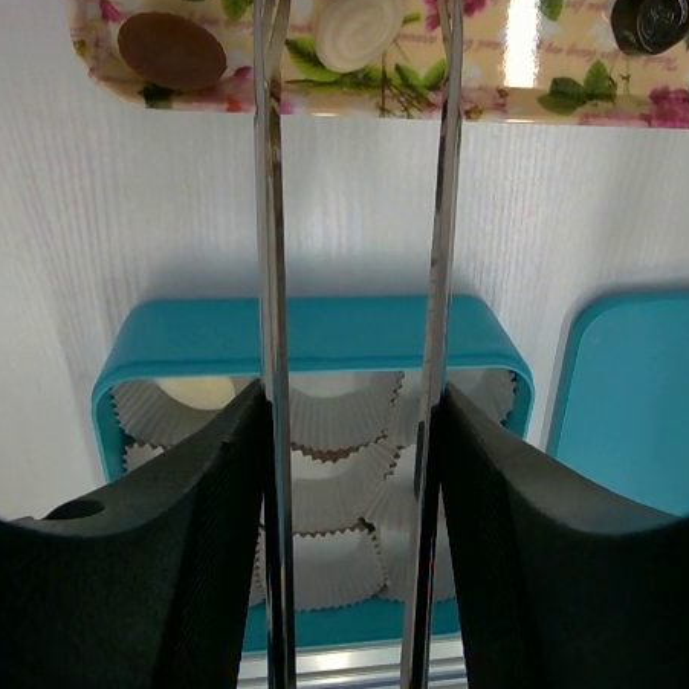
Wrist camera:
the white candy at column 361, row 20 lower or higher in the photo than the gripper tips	higher
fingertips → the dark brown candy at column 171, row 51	14.4 centimetres
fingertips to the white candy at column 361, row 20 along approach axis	14.1 centimetres
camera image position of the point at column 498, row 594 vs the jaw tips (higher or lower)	lower
